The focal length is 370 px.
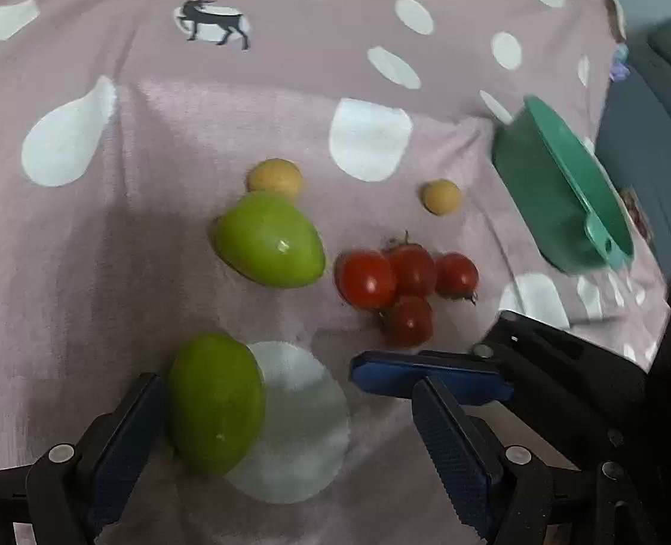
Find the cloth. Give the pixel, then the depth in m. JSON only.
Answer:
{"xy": [115, 231], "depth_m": 0.128}

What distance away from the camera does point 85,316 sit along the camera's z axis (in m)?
0.12

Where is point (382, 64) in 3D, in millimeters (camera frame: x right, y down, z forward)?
(54, -216, 340)

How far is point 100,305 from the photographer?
4.75 inches

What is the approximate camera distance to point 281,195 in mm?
179

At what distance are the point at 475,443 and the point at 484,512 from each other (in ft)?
0.06

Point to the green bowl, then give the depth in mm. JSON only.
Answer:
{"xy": [563, 189], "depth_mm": 261}

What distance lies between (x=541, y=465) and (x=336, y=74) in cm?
31.1

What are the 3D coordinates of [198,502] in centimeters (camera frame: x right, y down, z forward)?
(-4.5, 8.1, 10.3)

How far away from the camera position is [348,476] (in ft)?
0.47

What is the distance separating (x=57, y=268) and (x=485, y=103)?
51.2cm

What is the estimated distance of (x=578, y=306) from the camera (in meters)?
0.32

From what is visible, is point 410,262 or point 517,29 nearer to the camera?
point 410,262

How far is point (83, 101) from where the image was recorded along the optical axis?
15.1 centimetres

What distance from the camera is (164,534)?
87 millimetres

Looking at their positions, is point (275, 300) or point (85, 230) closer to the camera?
point (85, 230)

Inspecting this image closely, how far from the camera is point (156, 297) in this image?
0.13 meters

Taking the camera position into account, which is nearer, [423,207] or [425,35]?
[423,207]

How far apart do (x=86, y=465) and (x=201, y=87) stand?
18.2cm
